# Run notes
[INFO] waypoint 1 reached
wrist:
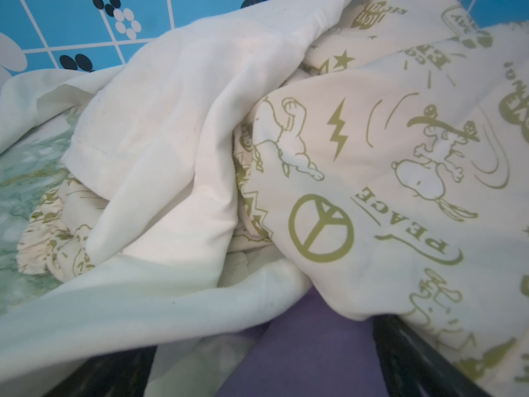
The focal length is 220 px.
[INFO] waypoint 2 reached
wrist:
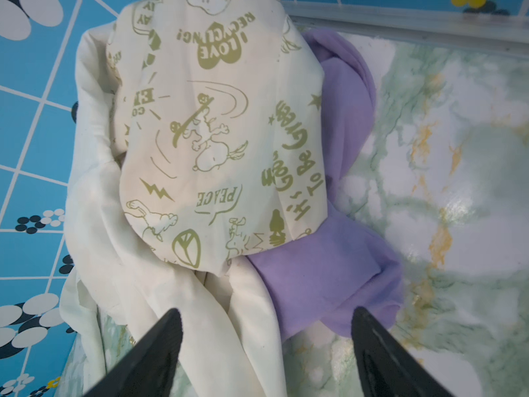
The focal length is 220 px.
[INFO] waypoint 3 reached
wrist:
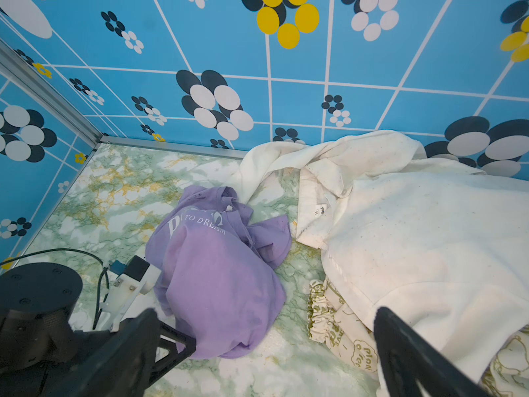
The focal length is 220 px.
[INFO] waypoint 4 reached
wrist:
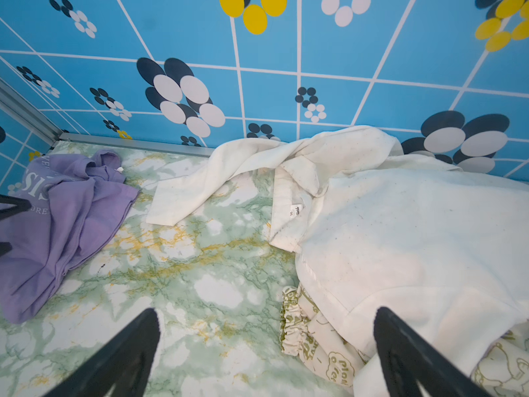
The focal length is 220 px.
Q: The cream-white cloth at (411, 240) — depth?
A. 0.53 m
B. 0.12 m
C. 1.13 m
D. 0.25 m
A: D
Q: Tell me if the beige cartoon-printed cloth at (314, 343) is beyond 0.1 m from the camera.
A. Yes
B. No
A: A
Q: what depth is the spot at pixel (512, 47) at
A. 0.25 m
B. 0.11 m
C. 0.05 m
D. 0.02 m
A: A
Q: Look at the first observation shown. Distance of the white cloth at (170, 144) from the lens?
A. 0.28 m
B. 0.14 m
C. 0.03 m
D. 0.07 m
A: B
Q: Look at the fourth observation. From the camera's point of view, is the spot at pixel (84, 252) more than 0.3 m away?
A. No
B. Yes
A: B
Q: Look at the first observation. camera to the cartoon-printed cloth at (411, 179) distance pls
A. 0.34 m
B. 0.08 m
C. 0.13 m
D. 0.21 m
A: C
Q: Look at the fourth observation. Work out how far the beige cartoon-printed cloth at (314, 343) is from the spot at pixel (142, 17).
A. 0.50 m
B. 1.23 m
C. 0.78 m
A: A
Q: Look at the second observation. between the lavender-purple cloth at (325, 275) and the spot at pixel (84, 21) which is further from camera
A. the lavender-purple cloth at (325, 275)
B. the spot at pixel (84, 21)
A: B
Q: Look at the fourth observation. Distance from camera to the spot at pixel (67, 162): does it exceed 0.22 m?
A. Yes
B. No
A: A
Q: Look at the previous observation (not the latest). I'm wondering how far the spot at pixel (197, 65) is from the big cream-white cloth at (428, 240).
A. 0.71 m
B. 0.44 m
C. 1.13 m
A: B
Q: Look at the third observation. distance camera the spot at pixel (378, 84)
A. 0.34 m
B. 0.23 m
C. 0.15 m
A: A
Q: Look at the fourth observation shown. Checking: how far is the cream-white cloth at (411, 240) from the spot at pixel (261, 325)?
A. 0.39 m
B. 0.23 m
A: B
